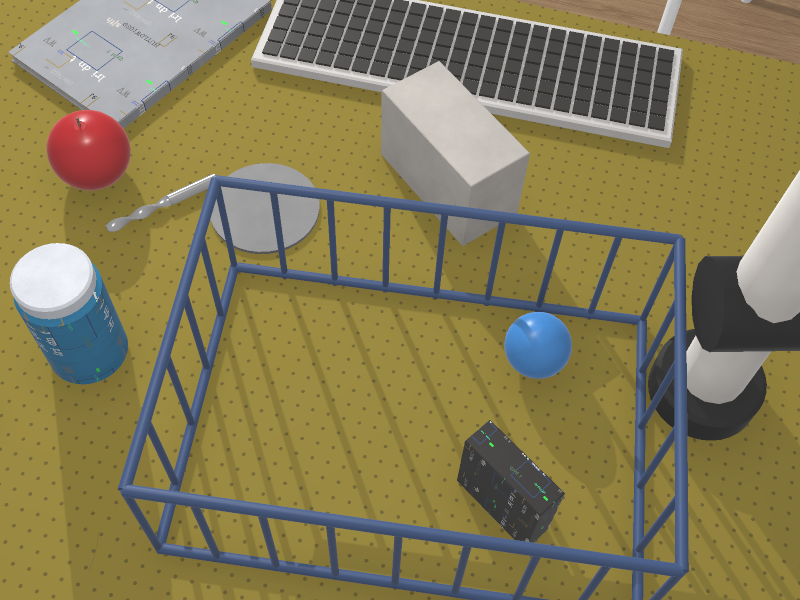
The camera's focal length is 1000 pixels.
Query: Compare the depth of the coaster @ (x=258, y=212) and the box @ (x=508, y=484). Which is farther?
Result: the coaster
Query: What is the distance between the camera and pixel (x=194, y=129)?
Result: 995 mm
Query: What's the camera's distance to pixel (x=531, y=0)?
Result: 2437 mm
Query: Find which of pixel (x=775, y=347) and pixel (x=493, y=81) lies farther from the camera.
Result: pixel (x=493, y=81)
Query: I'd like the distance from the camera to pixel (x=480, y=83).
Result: 1018 mm
